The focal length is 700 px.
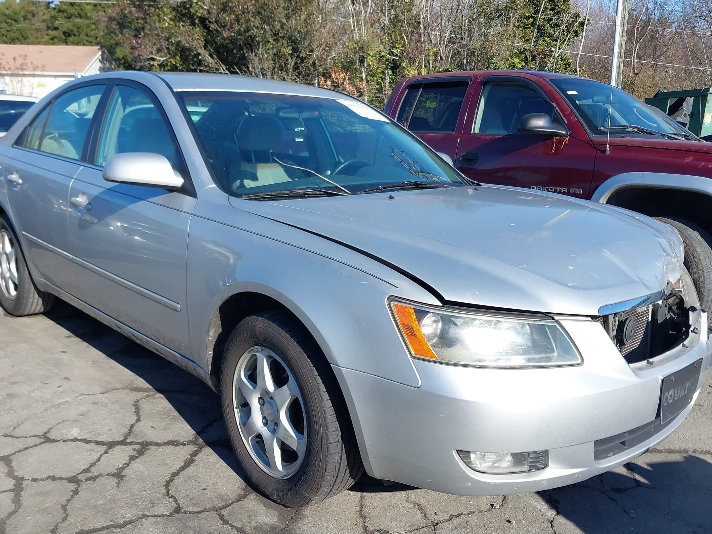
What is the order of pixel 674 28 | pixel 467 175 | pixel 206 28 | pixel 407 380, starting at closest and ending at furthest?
pixel 407 380 → pixel 467 175 → pixel 206 28 → pixel 674 28

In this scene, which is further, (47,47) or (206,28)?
(47,47)

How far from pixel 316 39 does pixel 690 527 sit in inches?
629

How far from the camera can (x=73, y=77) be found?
39154mm

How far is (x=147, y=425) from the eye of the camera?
349cm

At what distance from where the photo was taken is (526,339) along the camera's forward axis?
226cm

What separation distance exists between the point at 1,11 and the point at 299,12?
4765cm

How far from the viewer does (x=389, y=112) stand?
21.5 ft

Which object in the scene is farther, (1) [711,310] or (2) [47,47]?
(2) [47,47]

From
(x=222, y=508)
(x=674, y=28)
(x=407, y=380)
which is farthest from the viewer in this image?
(x=674, y=28)

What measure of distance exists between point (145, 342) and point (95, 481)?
77 cm

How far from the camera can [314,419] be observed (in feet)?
8.15

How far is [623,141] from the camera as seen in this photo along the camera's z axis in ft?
16.6

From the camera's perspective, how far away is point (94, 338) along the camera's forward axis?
15.6ft

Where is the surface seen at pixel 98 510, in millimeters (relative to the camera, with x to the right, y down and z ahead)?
(-1023, 967, 2757)

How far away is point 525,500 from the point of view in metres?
2.92

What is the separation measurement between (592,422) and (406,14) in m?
15.1

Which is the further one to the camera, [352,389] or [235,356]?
[235,356]

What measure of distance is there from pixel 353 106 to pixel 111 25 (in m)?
30.0

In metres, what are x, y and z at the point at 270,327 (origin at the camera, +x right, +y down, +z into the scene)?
(-0.32, 0.23, 2.61)

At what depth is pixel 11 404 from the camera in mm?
3691

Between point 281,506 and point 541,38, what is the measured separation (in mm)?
15685

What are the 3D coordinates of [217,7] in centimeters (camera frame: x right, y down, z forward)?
(-342, -639, 1712)
